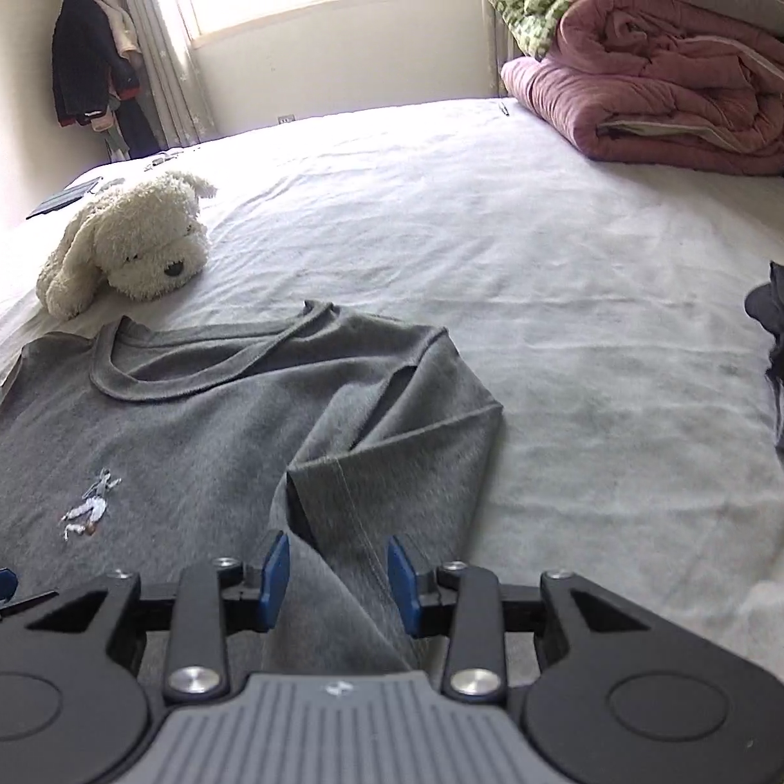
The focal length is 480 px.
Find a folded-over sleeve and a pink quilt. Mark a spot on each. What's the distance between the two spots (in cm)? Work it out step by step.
Folded-over sleeve: pixel (397, 451), depth ≈ 22.1 cm
Pink quilt: pixel (674, 91), depth ≈ 43.6 cm
Offset in the image plane ≈ 69.4 cm
Depth offset = 43.6 - 22.1 = 21.5 cm
Distance = sqrt(offset in the image plane^2 + depth offset^2) = sqrt(69.4^2 + 21.5^2) = 72.7 cm
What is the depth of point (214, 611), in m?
0.075
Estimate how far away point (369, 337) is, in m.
0.304
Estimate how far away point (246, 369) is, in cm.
31.3
